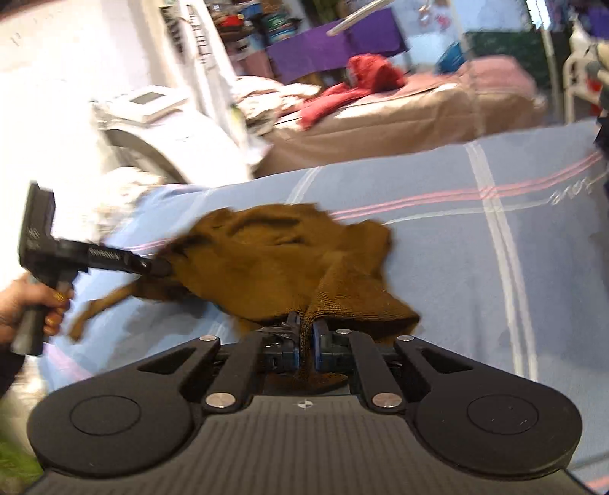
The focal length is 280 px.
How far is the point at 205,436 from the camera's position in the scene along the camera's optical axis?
0.144 feet

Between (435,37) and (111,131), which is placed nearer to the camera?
(111,131)

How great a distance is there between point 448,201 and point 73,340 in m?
0.637

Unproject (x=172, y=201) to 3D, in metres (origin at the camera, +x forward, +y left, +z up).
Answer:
(0.706, 0.372, 0.141)

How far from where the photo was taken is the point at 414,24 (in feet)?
7.060

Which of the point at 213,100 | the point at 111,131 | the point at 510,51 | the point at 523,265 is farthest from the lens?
the point at 510,51

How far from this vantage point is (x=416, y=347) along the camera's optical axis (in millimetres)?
82

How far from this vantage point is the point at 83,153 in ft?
2.764

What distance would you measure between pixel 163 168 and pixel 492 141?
0.961 meters

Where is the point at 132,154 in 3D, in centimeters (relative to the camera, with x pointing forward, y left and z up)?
(87.2, 65.9, 37.0)

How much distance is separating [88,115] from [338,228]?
48.17 inches

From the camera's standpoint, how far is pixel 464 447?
0.125 ft

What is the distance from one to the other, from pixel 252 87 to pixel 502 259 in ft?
4.169

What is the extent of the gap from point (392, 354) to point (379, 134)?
1017 mm

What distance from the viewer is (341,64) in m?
1.576

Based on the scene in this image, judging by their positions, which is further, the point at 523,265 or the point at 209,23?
the point at 209,23

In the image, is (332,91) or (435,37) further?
(435,37)

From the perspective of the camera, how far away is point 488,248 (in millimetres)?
230

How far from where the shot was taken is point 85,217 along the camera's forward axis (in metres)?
0.637

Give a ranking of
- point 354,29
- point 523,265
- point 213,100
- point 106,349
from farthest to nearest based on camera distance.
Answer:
point 354,29
point 213,100
point 106,349
point 523,265

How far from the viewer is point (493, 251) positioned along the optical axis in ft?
0.739

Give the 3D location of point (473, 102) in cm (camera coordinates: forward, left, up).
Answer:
(75.2, -56.6, 51.5)

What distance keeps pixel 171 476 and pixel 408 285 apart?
23.6 centimetres
